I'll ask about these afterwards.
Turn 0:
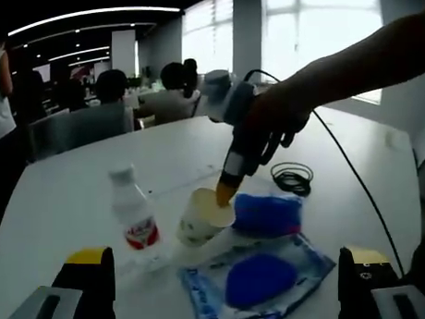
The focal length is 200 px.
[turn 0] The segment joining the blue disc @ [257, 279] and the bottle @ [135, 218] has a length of 8 inches.
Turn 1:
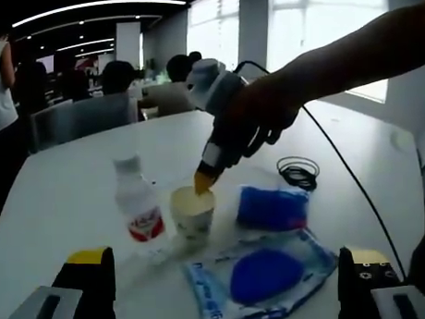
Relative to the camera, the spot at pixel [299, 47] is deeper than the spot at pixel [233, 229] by 68 inches.
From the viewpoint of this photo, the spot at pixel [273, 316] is 7 inches away.
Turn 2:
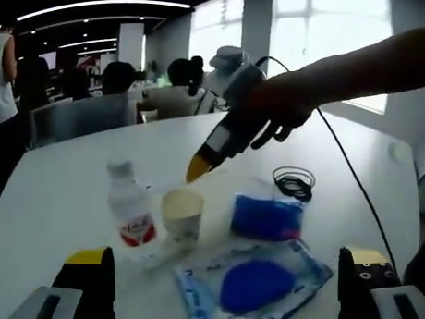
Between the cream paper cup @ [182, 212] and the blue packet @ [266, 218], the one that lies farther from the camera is the blue packet.
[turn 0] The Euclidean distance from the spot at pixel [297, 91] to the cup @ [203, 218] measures 8 inches.
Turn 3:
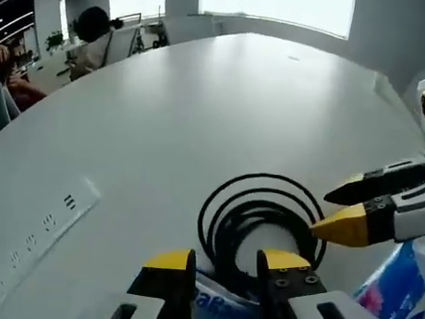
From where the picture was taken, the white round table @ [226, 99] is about 15 inches away.
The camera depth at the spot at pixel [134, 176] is 10 inches.
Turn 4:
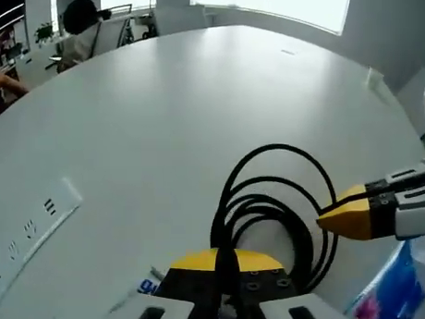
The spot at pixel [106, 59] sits 22 inches from the camera.
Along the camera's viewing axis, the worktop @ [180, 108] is 13 inches out.
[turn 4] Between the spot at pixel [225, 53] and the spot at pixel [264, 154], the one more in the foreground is the spot at pixel [264, 154].
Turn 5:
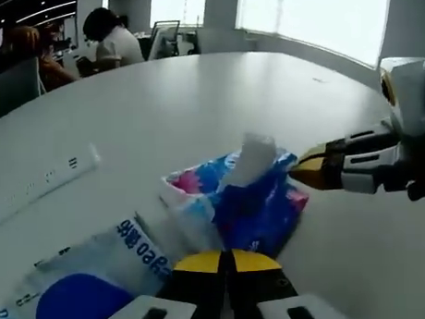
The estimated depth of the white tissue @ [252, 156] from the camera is 5 inches.
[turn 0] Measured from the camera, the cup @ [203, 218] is 10 inches away.
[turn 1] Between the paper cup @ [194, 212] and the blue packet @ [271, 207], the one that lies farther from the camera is the blue packet.
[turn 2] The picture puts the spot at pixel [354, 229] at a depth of 12 inches.
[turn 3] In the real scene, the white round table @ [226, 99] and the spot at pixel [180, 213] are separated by 10 inches, point to point.
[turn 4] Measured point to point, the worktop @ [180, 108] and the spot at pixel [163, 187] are 6 inches apart.
